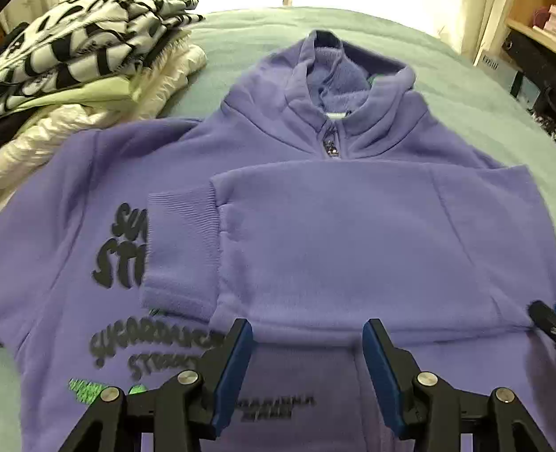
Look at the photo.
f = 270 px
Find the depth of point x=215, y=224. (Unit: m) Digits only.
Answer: 0.174
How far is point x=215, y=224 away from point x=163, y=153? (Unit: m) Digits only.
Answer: 0.104
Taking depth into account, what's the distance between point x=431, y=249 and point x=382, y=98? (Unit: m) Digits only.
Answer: 0.160
